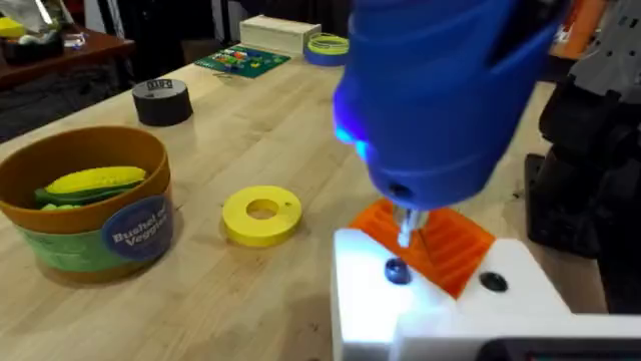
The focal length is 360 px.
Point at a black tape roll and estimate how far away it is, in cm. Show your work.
Pixel: (161, 95)
Edge pixels: (136, 109), (188, 95)
Size in the image = sqrt((188 - 136)**2 + (109 - 95)**2) = 54 px
True size ~ 8.3 cm
Depth = focal length * true size / size in the image = 360 * 8.3 / 54 = 55.3 cm
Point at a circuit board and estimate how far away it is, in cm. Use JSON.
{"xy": [238, 60], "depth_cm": 83.8}
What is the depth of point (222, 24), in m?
2.279
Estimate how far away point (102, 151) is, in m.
0.391
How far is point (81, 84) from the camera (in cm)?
295.2
